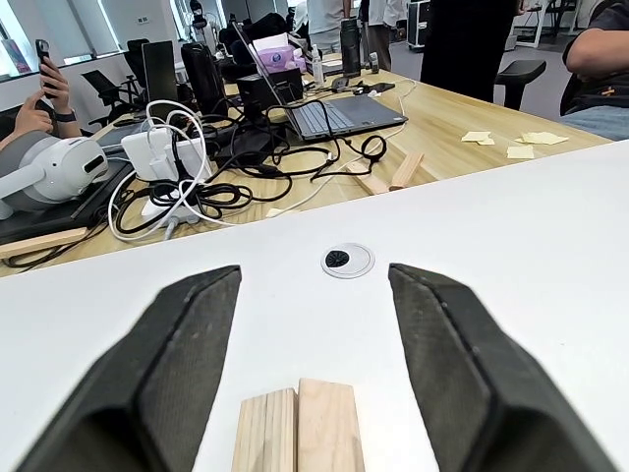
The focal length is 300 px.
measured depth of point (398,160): 52.4 cm
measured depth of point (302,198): 47.2 cm
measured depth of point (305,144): 66.4 cm
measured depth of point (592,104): 84.8 cm
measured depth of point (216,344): 8.0 cm
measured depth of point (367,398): 20.5 cm
